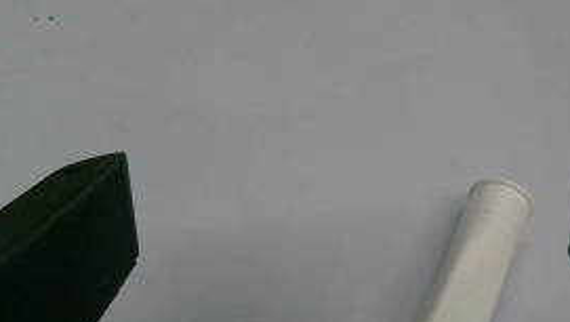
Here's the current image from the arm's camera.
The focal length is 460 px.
- lens-to-white plastic tube at [465, 291] distance (cm): 15.1
- the spot at pixel [568, 285] compared to the spot at pixel [120, 91], nearer: spot at pixel [568, 285]
- the spot at pixel [524, 150] ↔ the white plastic tube at [465, 291] distance (cm): 11.1
- the spot at pixel [141, 91] observed depth (cm): 22.6
- the spot at pixel [524, 150] depth value (cm): 22.7
